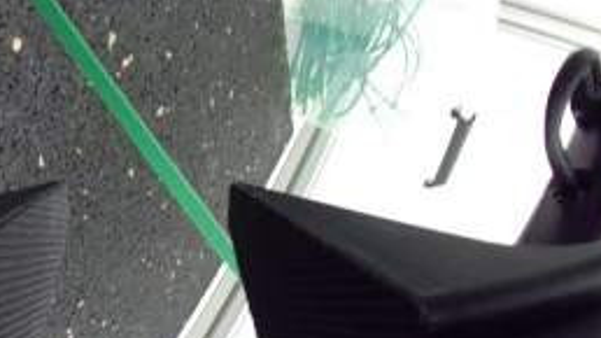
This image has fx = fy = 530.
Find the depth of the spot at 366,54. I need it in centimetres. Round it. 43 cm
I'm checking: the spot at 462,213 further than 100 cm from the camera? no
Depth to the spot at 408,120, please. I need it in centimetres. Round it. 50 cm
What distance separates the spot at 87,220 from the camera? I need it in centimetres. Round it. 24 cm
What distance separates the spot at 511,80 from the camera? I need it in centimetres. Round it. 74 cm
